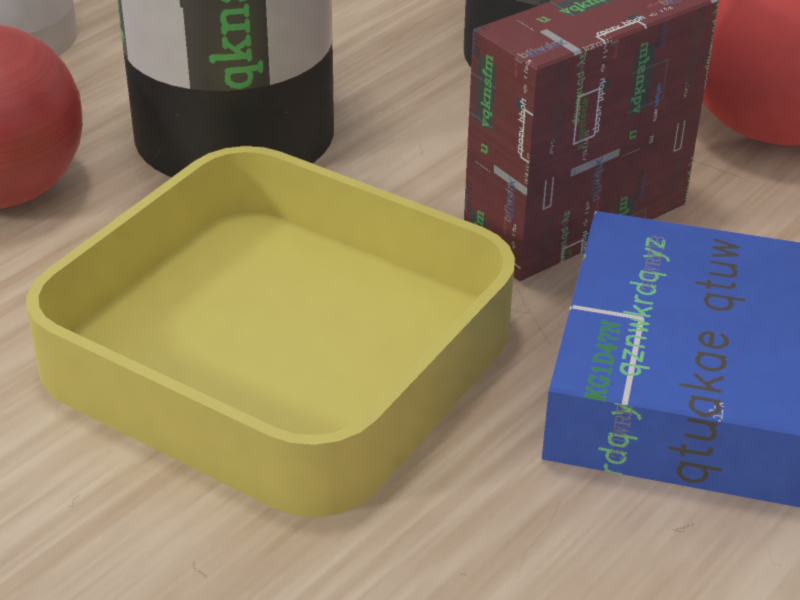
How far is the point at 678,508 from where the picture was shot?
40.5cm

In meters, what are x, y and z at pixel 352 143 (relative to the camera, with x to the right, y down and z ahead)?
(-0.018, -0.059, 0.549)

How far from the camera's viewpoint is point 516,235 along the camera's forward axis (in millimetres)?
474

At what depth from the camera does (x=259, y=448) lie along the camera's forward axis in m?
0.392

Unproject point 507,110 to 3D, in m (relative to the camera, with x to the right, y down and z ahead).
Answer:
(0.033, -0.059, 0.453)

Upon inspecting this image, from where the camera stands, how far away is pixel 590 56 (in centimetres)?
44.5

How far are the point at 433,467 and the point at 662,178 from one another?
0.148 metres

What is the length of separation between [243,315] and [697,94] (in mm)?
169

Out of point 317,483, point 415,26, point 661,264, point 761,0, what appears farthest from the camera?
point 415,26

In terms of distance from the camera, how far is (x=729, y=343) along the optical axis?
41.7 cm

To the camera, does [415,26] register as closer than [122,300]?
No

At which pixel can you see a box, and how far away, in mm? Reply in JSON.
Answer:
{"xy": [583, 119], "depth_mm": 459}

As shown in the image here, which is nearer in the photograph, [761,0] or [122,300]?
[122,300]

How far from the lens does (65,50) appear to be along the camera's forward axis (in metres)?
0.601

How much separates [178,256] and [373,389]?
93 mm

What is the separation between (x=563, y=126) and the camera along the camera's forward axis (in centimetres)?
45.4

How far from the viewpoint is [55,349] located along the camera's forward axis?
0.422 m

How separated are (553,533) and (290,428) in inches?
3.26
